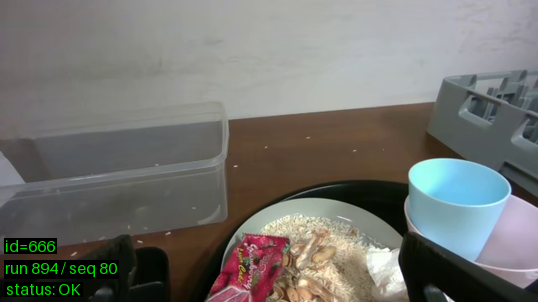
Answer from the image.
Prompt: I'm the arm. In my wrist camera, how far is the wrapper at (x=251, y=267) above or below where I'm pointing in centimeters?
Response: 12.4 cm down

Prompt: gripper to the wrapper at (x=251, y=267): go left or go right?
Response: left

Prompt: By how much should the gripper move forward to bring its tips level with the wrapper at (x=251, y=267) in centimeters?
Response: 9.8 cm

